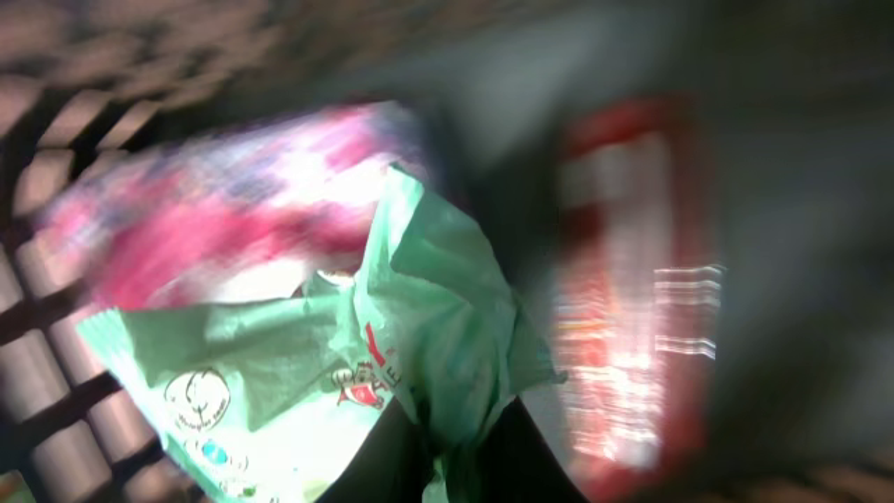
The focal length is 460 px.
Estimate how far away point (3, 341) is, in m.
0.145
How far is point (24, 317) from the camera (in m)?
0.151
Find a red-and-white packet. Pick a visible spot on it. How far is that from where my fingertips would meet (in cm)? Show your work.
Where the fingertips would meet: at (445, 413), depth ≈ 9.5 cm
Red-and-white packet: at (637, 292), depth ≈ 21.7 cm
Ahead = object depth − fingertip depth = 21.7 − 9.5 = 12.2 cm
Right of the fingertips ≈ 9.1 cm
Down from the fingertips ≈ -1.5 cm
Distance = √(ahead² + right² + down²) = √(12.2² + 9.1² + (-1.5)²) = 15.3 cm
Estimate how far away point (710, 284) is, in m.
0.218
